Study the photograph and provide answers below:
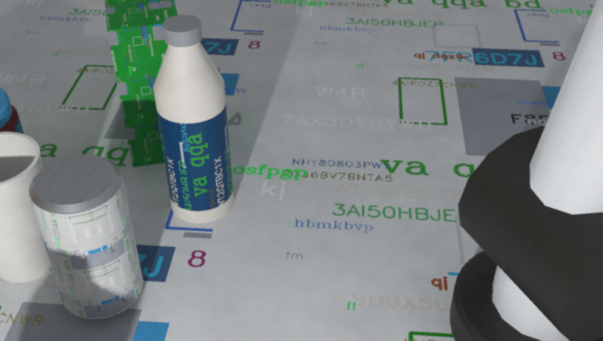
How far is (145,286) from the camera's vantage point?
0.612m

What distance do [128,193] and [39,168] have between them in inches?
5.62

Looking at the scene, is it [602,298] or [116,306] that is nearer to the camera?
[602,298]

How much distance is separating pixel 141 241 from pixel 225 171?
0.098m

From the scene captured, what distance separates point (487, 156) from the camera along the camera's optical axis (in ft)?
1.677

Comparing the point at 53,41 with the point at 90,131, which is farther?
the point at 53,41

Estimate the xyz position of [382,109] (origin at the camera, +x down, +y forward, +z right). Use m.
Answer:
(-0.069, 0.818, 0.090)

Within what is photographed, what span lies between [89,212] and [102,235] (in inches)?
0.99

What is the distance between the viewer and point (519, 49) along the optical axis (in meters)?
0.922

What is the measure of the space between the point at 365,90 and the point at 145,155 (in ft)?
0.884

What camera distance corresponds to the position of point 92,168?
540 mm

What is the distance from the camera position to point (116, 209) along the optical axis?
1.747 feet

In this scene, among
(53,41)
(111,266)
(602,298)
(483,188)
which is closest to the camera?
(602,298)

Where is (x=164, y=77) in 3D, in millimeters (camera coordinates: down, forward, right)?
(-75, 592, -111)

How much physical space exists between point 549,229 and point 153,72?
0.385 meters

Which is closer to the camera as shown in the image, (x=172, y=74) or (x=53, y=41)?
(x=172, y=74)

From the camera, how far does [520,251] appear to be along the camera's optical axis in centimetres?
47.8

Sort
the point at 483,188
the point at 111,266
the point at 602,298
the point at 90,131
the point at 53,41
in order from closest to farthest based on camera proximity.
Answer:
the point at 602,298, the point at 483,188, the point at 111,266, the point at 90,131, the point at 53,41

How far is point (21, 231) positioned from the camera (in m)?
0.579

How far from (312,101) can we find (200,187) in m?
0.231

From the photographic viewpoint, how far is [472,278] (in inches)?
22.49

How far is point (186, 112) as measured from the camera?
59.6 cm

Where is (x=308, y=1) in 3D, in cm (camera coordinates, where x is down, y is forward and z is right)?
(-23.8, 102.9, 1.1)
